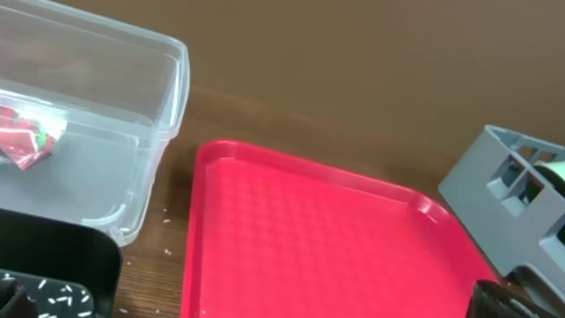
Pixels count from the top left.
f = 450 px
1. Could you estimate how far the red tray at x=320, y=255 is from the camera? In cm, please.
40.0 centimeters.
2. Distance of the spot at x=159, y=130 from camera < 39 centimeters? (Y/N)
Y.
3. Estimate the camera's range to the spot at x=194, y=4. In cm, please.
55.1 centimeters.
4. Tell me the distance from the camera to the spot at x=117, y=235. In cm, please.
32.1 centimeters.
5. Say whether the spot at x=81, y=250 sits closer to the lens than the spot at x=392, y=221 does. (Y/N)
Y.
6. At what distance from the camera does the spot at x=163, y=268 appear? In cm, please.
32.1 centimeters.
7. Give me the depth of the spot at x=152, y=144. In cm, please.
28.3 centimeters.
